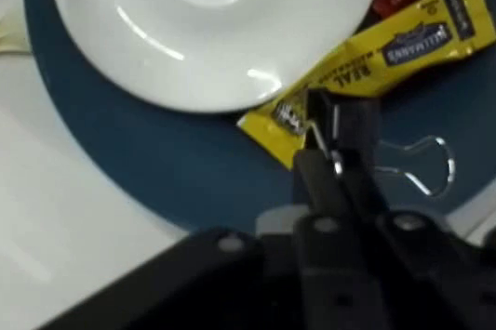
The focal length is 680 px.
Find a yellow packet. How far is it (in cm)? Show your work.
Position in the image: (433, 33)
Endpoints: (256, 141), (484, 2)
Span in pixels = √((484 − 256)² + (141 − 2)²) = 267 px
Actual span ≈ 9.8 cm
Depth = focal length × actual span / span in pixels = 680 × 9.8 / 267 = 25.0 cm
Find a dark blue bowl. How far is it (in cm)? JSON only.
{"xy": [180, 159], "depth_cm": 26.8}
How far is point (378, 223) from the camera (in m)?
0.130
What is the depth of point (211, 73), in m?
0.268
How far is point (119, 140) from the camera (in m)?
0.257
